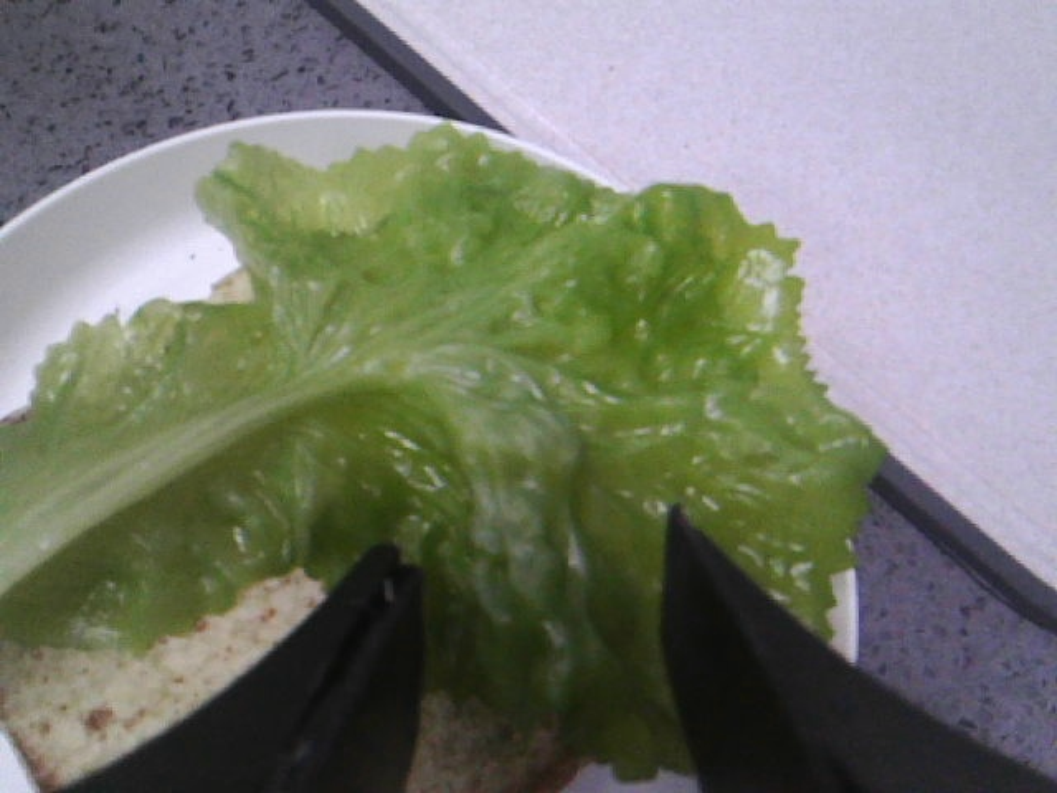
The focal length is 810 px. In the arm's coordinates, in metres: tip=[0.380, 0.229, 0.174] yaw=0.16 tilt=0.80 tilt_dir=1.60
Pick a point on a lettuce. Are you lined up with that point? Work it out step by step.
Lettuce: pixel (492, 356)
Where the gripper would land if lowered straight down: (541, 604)
Gap right in the picture: about -0.008 m
Gap up in the picture: about 0.040 m
Picture right, in the arm's axes = (cos(yaw), sin(yaw)) = (cos(0.16), sin(0.16)) = (0.987, 0.159)
Picture up, in the arm's axes = (-sin(yaw), cos(yaw)) = (-0.159, 0.987)
Move = gap right * picture right + gap up * picture up = -0.008 * (0.987, 0.159) + 0.040 * (-0.159, 0.987) = (-0.014, 0.038) m
Goal = tip + move = (0.380, 0.229) + (-0.014, 0.038) = (0.366, 0.267) m
Length of the move = sqrt((-0.014)^2 + 0.038^2) = 0.040 m
Lined up (within 0.02 m)? 0.040 >= 0.02, so no
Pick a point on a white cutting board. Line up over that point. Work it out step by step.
White cutting board: pixel (886, 131)
Where the gripper would land if lowered straight down: (541, 604)
Gap right in the picture: about 0.095 m
Gap up in the picture: about 0.123 m
Picture right, in the arm's axes = (cos(yaw), sin(yaw)) = (cos(0.16), sin(0.16)) = (0.987, 0.159)
Picture up, in the arm's axes = (-sin(yaw), cos(yaw)) = (-0.159, 0.987)
Move = gap right * picture right + gap up * picture up = 0.095 * (0.987, 0.159) + 0.123 * (-0.159, 0.987) = (0.074, 0.137) m
Goal = tip + move = (0.380, 0.229) + (0.074, 0.137) = (0.454, 0.366) m
Length of the move = sqrt(0.074^2 + 0.137^2) = 0.156 m
Lined up before the move (within 0.02 m)? 0.156 >= 0.02, so no
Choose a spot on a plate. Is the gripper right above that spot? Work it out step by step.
Plate: pixel (123, 238)
Where the gripper would land if lowered straight down: (541, 604)
Gap right in the picture: about -0.082 m
Gap up in the picture: about 0.079 m
Picture right, in the arm's axes = (cos(yaw), sin(yaw)) = (cos(0.16), sin(0.16)) = (0.987, 0.159)
Picture up, in the arm's axes = (-sin(yaw), cos(yaw)) = (-0.159, 0.987)
Move = gap right * picture right + gap up * picture up = -0.082 * (0.987, 0.159) + 0.079 * (-0.159, 0.987) = (-0.093, 0.065) m
Goal = tip + move = (0.380, 0.229) + (-0.093, 0.065) = (0.287, 0.294) m
Length of the move = sqrt((-0.093)^2 + 0.065^2) = 0.113 m
Lined up (within 0.02 m)? 0.113 >= 0.02, so no
